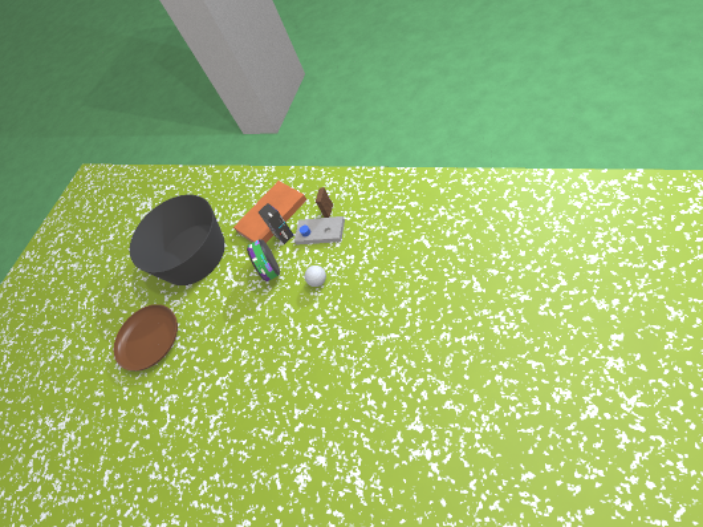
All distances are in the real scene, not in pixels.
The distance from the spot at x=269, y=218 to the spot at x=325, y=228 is 12.1 cm.
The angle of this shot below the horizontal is 53°.
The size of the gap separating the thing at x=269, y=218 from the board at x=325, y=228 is 1.0 cm.
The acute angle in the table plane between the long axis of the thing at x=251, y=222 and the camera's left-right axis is 48°.
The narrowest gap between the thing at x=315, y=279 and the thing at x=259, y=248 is 5.8 cm.
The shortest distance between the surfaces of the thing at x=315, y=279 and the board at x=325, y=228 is 7.3 cm.
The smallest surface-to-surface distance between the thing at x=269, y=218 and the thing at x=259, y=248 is 3.1 cm.
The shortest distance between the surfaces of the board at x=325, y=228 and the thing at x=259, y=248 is 5.3 cm.
